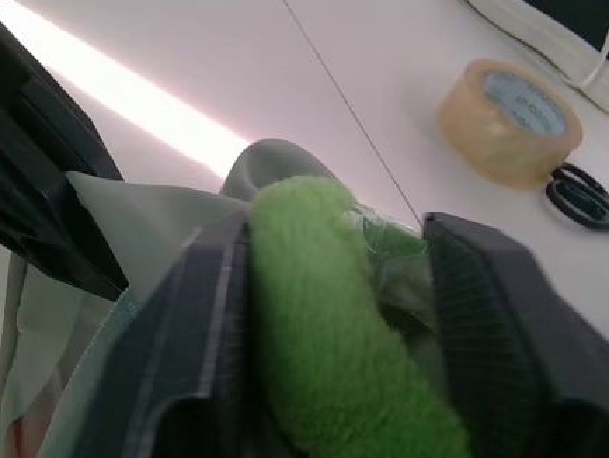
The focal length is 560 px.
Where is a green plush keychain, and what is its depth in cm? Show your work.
Pixel: (336, 325)
Edges: (272, 412), (408, 347)
Size in pixels = sqrt((408 - 272)**2 + (412 - 347)**2) = 151 px
Actual size ~ 2.1 cm
Depth = focal length * actual size / size in pixels = 560 * 2.1 / 151 = 7.8 cm
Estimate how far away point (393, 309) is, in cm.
8.9
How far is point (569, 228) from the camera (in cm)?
41.7
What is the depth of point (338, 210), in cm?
9.1
